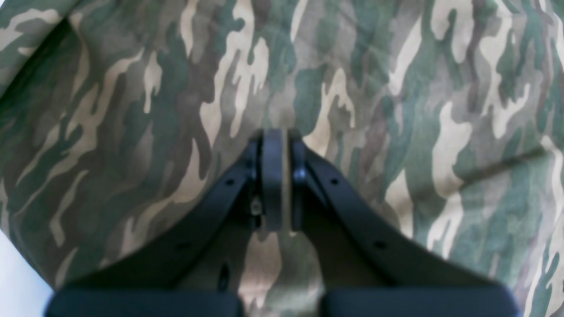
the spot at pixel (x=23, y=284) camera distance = 0.142 m.
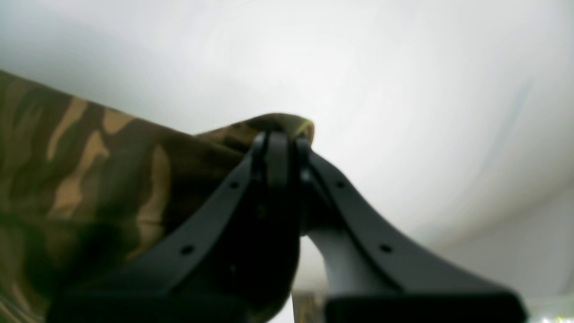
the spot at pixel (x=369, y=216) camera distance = 0.069 m.
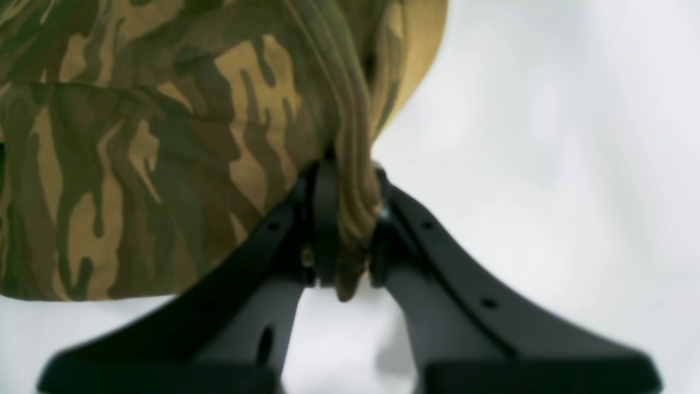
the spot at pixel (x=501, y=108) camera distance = 0.110 m.
